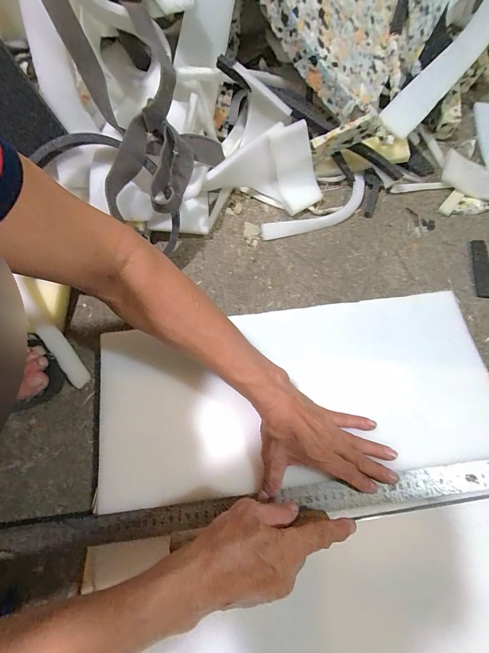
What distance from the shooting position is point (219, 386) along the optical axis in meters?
0.419

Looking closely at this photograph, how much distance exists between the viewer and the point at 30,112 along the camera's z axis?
16.07 inches

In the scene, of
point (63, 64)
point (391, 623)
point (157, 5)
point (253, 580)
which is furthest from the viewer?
point (157, 5)

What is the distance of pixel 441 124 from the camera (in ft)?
1.869

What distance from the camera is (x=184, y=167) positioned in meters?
0.444

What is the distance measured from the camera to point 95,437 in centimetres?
42.6

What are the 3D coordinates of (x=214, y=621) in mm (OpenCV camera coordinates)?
(-32, 316, 344)

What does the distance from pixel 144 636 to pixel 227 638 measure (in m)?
0.165

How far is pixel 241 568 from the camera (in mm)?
260

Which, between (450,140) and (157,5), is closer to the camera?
(157,5)

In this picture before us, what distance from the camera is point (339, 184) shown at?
1.839ft

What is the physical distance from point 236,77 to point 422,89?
0.315 metres

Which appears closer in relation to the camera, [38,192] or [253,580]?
[38,192]

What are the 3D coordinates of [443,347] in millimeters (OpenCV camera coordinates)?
(280, 28, 436)

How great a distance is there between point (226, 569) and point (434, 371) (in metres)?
0.351

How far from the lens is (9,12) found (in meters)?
0.409

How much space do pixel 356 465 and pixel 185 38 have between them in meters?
0.636

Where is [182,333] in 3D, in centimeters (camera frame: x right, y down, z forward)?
(-6.0, 0.6, 31.0)

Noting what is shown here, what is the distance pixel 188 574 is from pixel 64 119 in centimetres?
55.7

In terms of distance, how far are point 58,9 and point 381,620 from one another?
0.743 metres

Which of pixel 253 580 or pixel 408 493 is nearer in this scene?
pixel 253 580

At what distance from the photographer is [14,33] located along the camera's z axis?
0.430 m

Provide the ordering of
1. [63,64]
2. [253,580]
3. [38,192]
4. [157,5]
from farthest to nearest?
[157,5], [63,64], [253,580], [38,192]
